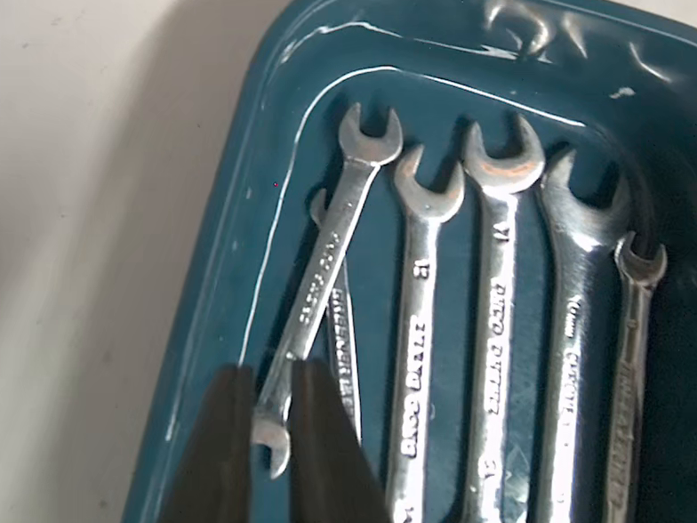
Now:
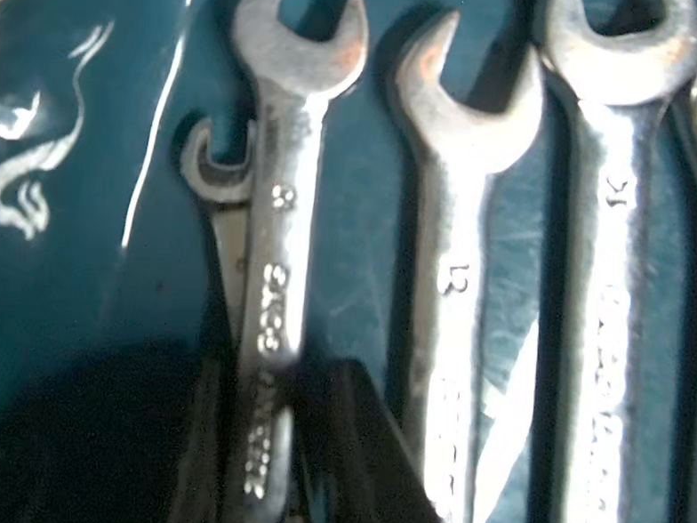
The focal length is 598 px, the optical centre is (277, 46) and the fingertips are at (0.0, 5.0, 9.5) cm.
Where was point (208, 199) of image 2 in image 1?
[316, 223]
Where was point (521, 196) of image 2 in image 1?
[456, 235]
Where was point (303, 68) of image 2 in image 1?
[368, 152]
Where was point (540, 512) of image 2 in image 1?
[467, 393]
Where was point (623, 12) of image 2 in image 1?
[508, 145]
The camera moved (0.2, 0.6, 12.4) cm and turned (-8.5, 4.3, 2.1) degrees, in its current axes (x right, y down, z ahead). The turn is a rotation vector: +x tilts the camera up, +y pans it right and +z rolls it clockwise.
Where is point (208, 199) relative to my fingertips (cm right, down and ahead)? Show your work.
Match in image 1: (316, 223)
Lens distortion: small, but non-square pixels can throw off triangulation
Depth by eye ≈ 9.8 cm
Right of the camera ≈ -1.1 cm
Down from the camera ≈ 2.3 cm
Offset = (right, down, depth) - fingertips = (-1.1, 2.3, 9.8) - (0.0, 5.0, 9.5) = (-1.1, -2.7, 0.3) cm
Between the fingers? no
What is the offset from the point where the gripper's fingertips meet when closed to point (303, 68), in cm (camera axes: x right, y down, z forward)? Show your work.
Match in image 1: (368, 152)
Lens distortion: small, but non-square pixels can throw off triangulation
Depth by eye ≈ 9.7 cm
Right of the camera = (x - centre x) * depth / focal length = (303 - 277) * 9.7 / 598 = 0.4 cm
Down from the camera = (y - centre y) * depth / focal length = (68 - 46) * 9.7 / 598 = 0.4 cm
Offset = (right, down, depth) - fingertips = (0.4, 0.4, 9.7) - (0.0, 5.0, 9.5) = (0.4, -4.6, 0.2) cm
Between the fingers? no
